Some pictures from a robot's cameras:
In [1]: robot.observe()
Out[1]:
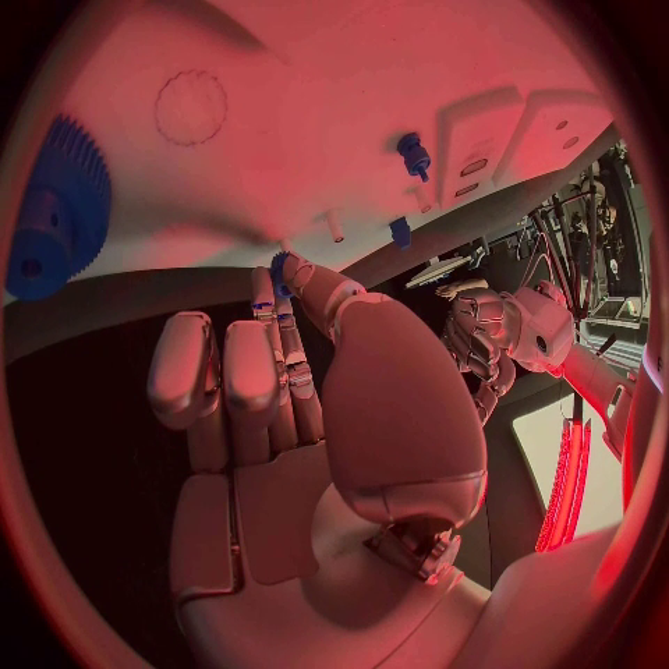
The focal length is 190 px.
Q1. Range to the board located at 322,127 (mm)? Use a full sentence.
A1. The board located at 322,127 sits 59 millimetres from the camera.

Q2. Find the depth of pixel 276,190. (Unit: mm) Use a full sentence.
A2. Measured from the camera, pixel 276,190 is 85 millimetres away.

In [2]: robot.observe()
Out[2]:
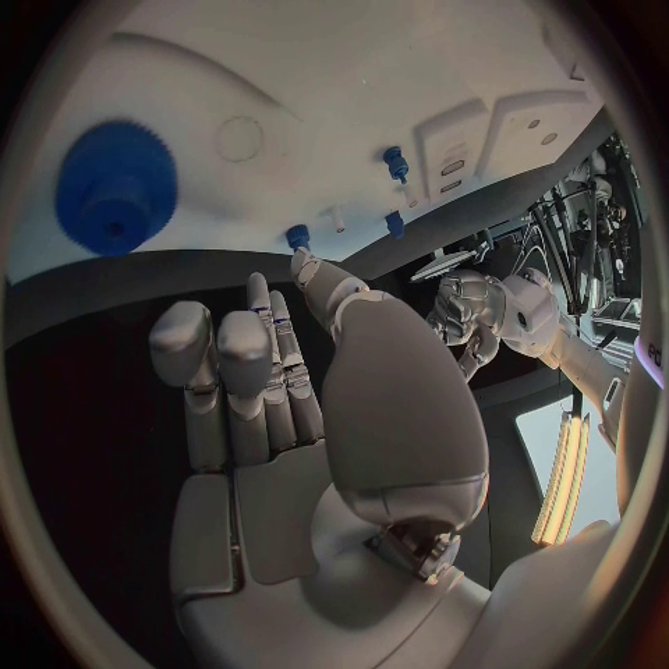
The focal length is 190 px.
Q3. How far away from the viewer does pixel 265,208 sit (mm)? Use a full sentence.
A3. The distance from the camera to pixel 265,208 comes out to 121 millimetres.

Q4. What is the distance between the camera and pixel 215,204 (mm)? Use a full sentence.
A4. Along the camera's viewing axis, pixel 215,204 is 93 millimetres out.

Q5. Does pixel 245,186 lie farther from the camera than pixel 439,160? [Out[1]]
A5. no

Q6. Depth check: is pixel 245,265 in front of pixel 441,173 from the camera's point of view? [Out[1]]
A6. no

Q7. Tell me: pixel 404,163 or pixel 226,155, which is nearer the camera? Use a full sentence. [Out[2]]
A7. Of pixel 404,163 and pixel 226,155, the one in front from the camera's view is pixel 226,155.

